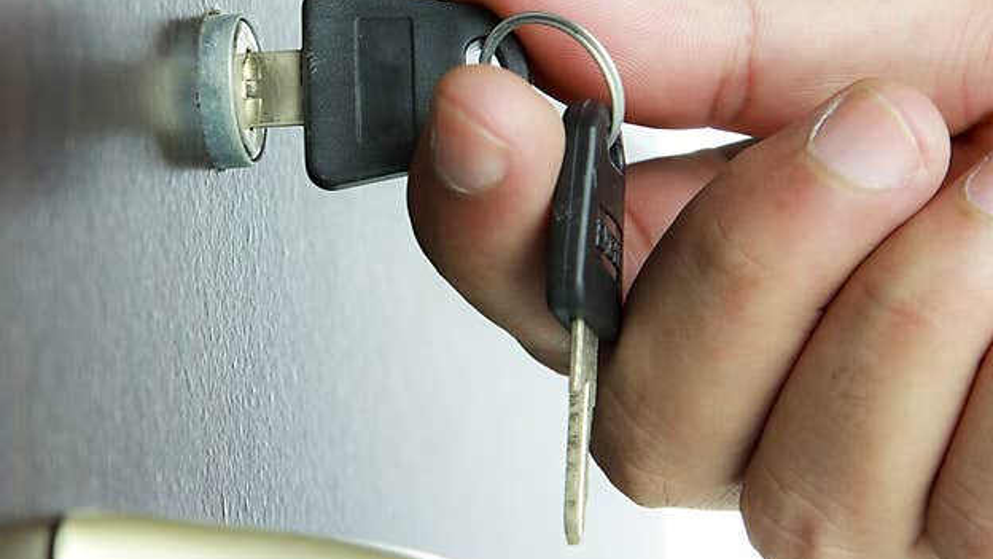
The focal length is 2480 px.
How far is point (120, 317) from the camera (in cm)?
28.1
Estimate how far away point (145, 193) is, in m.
0.288
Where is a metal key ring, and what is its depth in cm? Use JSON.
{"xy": [578, 40], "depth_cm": 35.2}
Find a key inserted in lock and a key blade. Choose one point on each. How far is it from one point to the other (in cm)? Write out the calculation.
Key inserted in lock: at (339, 78), depth ~ 31.6 cm
Key blade: at (580, 426), depth ~ 32.0 cm
Difference in the image plane ~ 5.4 cm
Depth difference = 32.0 - 31.6 = 0.4 cm
Distance = sqrt(difference in the image plane**2 + depth difference**2) = sqrt(5.4**2 + 0.4**2) = 5.4 cm
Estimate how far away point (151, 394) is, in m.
0.290
